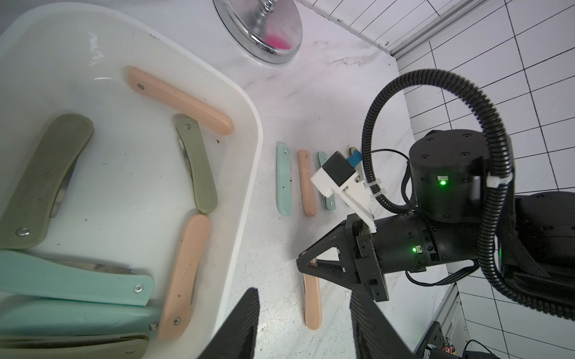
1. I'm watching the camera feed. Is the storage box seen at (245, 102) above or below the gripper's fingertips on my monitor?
above
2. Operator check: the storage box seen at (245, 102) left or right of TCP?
left
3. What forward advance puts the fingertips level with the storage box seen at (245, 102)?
roughly 15.2 cm
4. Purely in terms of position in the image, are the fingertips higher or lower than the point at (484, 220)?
lower
